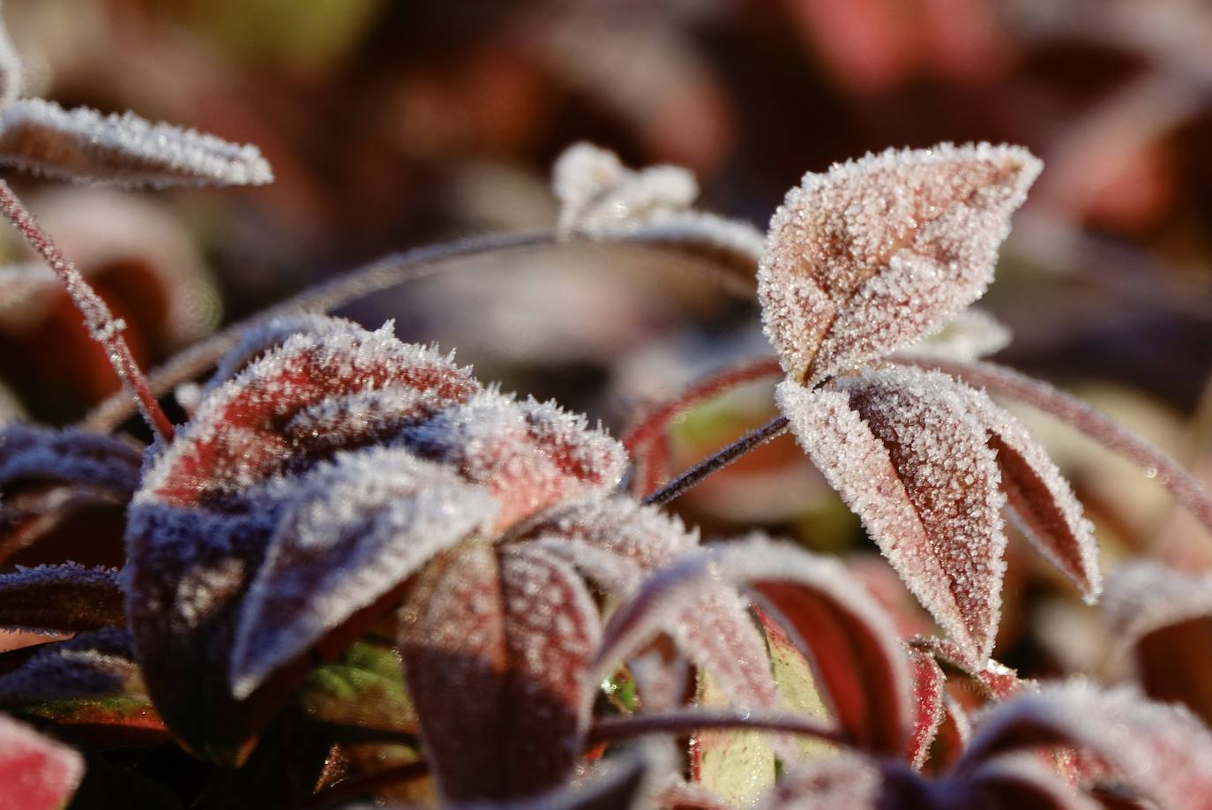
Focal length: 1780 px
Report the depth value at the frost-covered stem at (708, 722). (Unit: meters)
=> 0.176 m
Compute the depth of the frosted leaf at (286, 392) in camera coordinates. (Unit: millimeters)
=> 192 mm
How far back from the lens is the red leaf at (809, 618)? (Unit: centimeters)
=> 18.0 cm
